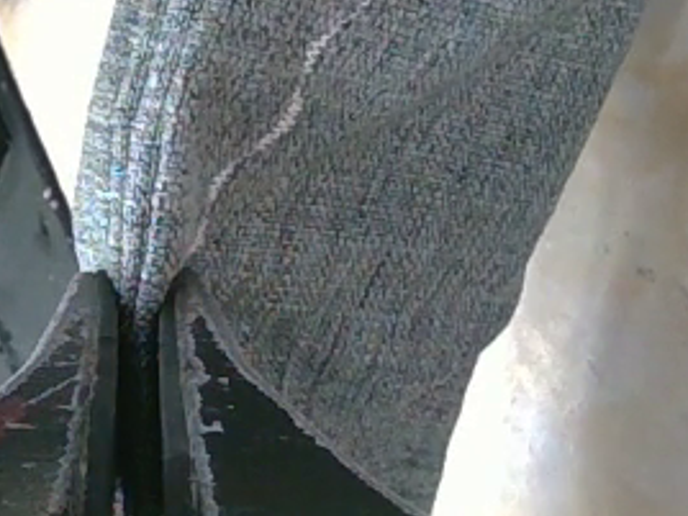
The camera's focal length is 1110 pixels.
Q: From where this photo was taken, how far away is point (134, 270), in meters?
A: 0.132 m
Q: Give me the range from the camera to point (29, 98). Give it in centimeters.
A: 38.5 cm
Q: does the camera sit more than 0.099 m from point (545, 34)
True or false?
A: True
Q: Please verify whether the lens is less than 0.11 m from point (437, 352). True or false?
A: False
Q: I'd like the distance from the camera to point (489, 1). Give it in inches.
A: 6.2 in
